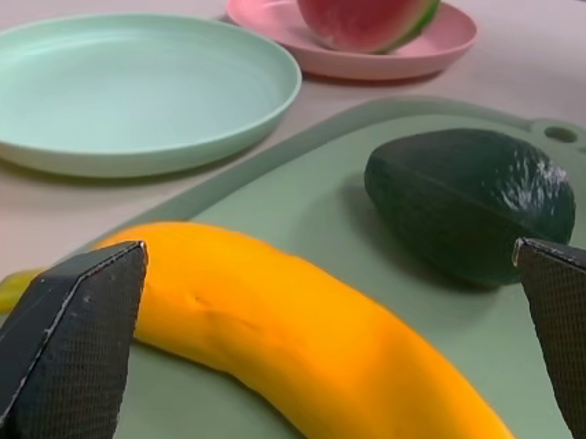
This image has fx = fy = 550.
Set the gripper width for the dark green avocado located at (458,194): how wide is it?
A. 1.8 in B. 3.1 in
B
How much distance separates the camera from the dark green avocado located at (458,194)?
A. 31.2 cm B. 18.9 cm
B
